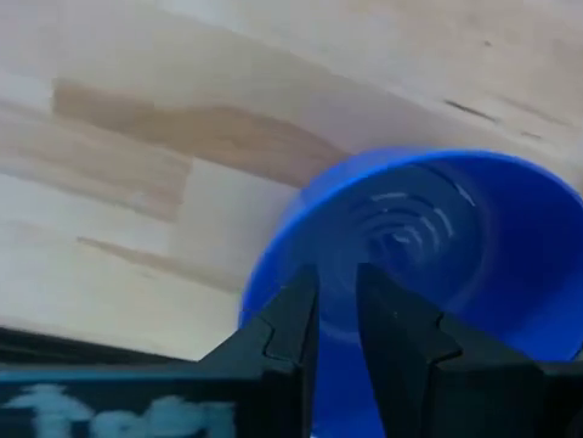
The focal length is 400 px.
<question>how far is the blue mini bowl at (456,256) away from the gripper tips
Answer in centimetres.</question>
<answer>6.9 centimetres</answer>
